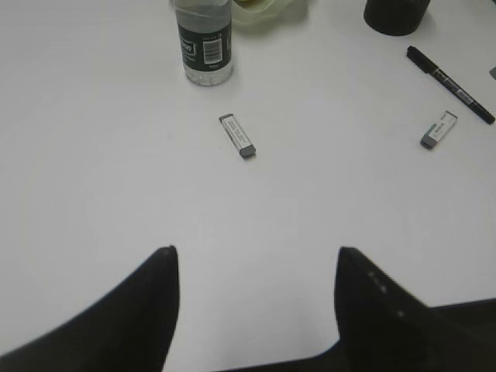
Input: Which direction, right or left as seen by the camera, moves the eraser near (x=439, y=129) horizontally farther from the bottle near (x=204, y=19)?
Output: right
Input: Along the image's horizontal, which way should someone push the bottle near (x=204, y=19) to move it toward the eraser, left or right?
Output: right
Input: If the photo were a map with north at the top, would the eraser be north of the bottle near (x=204, y=19)?
Output: no
